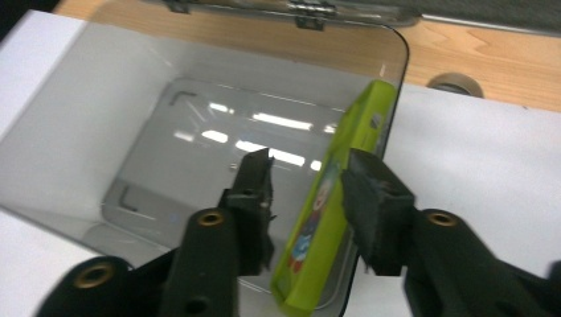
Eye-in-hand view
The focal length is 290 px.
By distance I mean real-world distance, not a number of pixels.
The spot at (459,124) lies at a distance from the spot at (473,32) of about 124 mm.
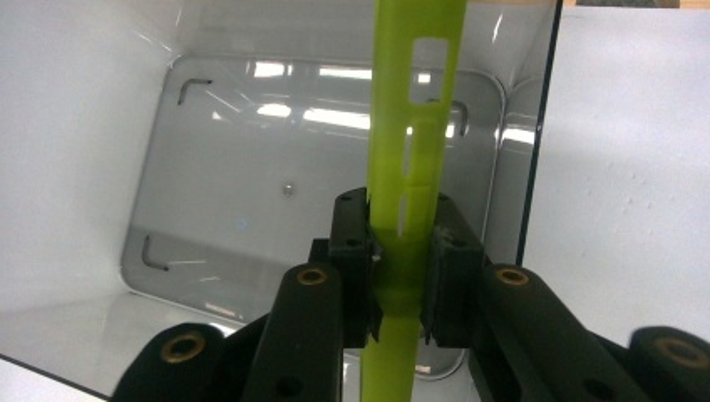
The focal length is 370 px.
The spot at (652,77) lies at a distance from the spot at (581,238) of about 87 mm.
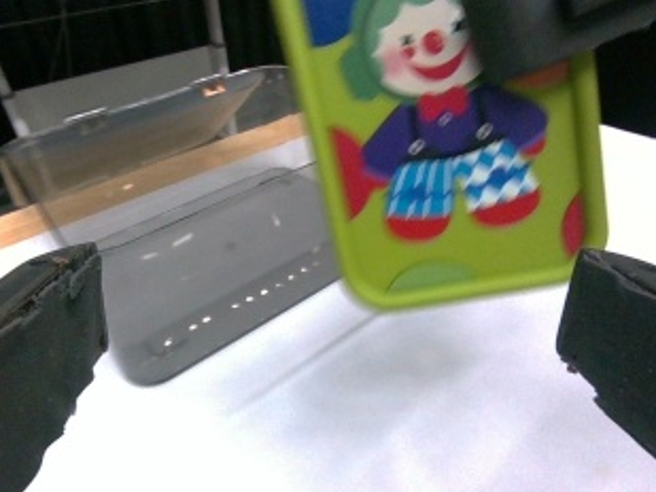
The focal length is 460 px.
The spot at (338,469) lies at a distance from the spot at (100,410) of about 132 mm.
